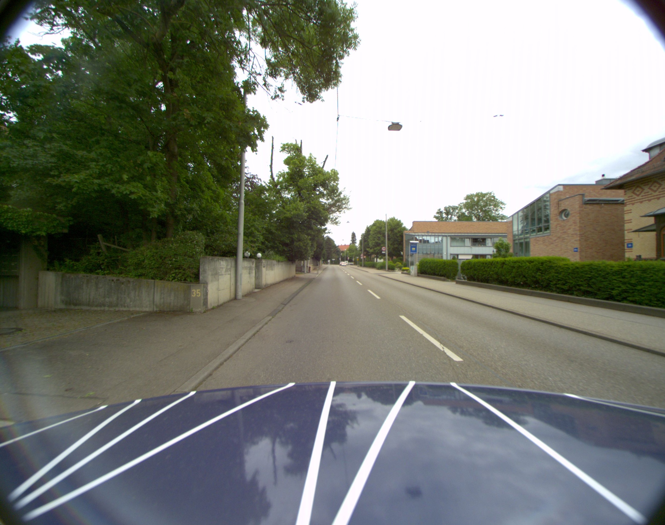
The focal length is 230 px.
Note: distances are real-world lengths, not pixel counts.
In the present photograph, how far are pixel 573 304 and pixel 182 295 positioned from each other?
12.7m

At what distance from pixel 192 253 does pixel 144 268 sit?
123 cm

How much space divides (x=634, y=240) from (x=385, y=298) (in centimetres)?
1765

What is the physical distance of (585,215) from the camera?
18.0m

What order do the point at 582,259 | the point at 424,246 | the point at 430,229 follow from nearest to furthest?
the point at 582,259 → the point at 424,246 → the point at 430,229

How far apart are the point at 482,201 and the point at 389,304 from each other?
6374cm

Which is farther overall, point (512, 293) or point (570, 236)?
point (570, 236)

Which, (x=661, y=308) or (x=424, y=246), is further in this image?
(x=424, y=246)

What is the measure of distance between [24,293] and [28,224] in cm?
206

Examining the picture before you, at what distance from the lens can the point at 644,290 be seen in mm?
6723

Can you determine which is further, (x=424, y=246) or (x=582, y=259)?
(x=424, y=246)

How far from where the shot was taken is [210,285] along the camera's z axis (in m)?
7.10

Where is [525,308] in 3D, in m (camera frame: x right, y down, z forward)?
(6.61, 1.49, 8.06)

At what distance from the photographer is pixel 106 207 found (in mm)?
7069

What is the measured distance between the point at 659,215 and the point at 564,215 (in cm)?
773

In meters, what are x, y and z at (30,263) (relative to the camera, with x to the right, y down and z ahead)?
(-8.79, -0.06, 6.77)

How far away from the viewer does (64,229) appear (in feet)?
22.9

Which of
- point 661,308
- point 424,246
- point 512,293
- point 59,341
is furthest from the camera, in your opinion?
point 424,246

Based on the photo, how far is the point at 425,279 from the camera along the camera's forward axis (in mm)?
20483

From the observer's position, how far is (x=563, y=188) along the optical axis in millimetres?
19686

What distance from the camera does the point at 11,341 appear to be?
4475 millimetres

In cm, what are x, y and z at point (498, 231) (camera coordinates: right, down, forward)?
(3232, -659, 4595)

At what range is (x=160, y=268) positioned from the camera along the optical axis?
6.67m
